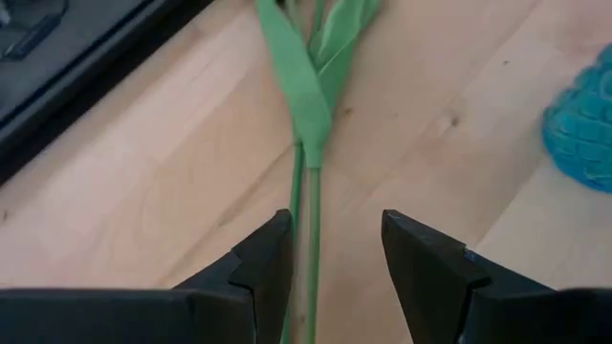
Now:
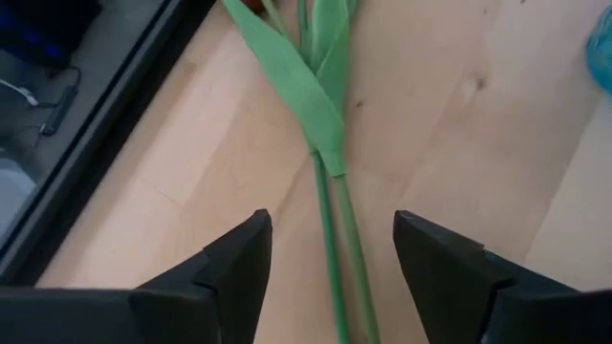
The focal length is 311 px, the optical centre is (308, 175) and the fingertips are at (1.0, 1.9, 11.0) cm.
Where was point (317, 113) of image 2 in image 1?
[310, 109]
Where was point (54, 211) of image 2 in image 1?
[15, 141]
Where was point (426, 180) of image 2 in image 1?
[390, 191]
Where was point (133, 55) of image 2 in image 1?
[144, 7]
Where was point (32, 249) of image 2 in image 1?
out of view
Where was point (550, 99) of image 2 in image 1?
[506, 151]
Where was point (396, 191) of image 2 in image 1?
[362, 194]
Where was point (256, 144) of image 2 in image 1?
[245, 123]
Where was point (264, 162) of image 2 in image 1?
[248, 141]
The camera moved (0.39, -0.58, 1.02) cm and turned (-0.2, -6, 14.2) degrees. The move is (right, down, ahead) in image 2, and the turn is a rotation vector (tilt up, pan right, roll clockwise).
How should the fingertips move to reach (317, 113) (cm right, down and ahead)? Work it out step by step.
Same point in image 1: (310, 109)
Lens distortion: small
Without the rotation = (310, 109) rotated by (0.2, 6, -14.2) degrees = (326, 105)
Disparity in x = 326 - 317 = 9 px, too small to triangulate
Estimated depth ≈ 12.8 cm
Right of the camera = (x - centre x) · depth / focal length = (317 - 308) · 12.8 / 311 = 0.4 cm
Down from the camera = (y - centre y) · depth / focal length = (113 - 175) · 12.8 / 311 = -2.6 cm
Offset = (right, down, depth) - fingertips = (0.4, -2.6, 12.8) - (1.0, 1.9, 11.0) = (-0.6, -4.5, 1.8) cm
Between the fingers? no
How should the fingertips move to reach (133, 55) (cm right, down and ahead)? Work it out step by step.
Same point in image 1: (144, 7)
Lens distortion: small
Without the rotation = (144, 7) rotated by (0.2, 6, -14.2) degrees = (149, 54)
Disparity in x = 149 - 133 = 16 px
Pixels from centre = 149 - 308 = -159 px
Depth = (focal length · move right - pixels from centre · move ahead) / disparity = (311 · 0.39 - (-159) · 1.02) / 16 = (121.29 - (-162.18)) / 16 = 283.47 / 16 = 17.7 cm
Right of the camera ≈ -10.1 cm
Down from the camera ≈ -6.9 cm
Offset = (right, down, depth) - fingertips = (-10.1, -6.9, 17.7) - (1.0, 1.9, 11.0) = (-11.1, -8.8, 6.7) cm
Between the fingers? no
